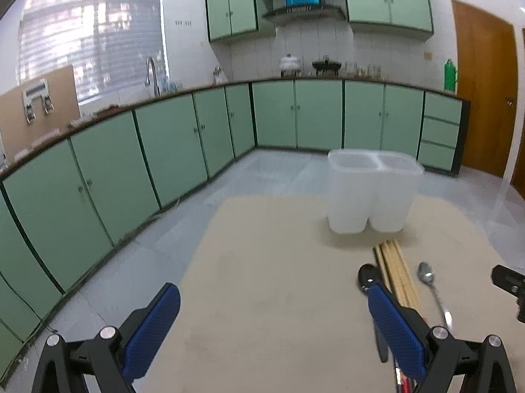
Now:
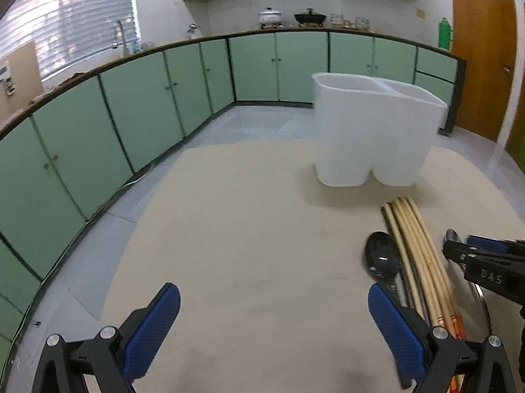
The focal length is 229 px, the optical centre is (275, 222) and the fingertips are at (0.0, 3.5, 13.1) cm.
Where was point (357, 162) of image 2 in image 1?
[358, 214]
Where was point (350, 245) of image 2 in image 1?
[349, 274]
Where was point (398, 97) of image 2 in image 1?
[386, 171]
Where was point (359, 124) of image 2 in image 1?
[359, 191]
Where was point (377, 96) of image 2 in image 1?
[371, 172]
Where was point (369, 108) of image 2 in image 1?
[366, 180]
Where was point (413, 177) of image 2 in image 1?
[400, 225]
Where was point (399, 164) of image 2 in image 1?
[388, 216]
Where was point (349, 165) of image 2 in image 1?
[352, 218]
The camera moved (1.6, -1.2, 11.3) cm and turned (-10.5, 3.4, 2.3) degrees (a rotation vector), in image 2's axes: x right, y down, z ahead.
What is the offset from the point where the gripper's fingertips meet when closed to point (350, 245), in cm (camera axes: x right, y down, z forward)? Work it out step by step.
Same point in image 1: (349, 274)
Lens distortion: too large to triangulate
Estimated depth ≈ 21.3 cm
Right of the camera ≈ 7.3 cm
Down from the camera ≈ 2.2 cm
Offset = (right, down, depth) - fingertips = (7.3, 2.2, 21.3) - (0.0, 3.5, 13.1) = (7.3, -1.3, 8.2) cm
Between the fingers? no
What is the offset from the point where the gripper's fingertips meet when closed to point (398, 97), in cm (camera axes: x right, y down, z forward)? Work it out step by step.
Same point in image 1: (386, 171)
Lens distortion: too large to triangulate
Estimated depth ≈ 17.7 cm
Right of the camera ≈ 12.0 cm
Down from the camera ≈ -12.3 cm
Offset = (right, down, depth) - fingertips = (12.0, -12.3, 17.7) - (0.0, 3.5, 13.1) = (12.0, -15.8, 4.6) cm
Between the fingers? no
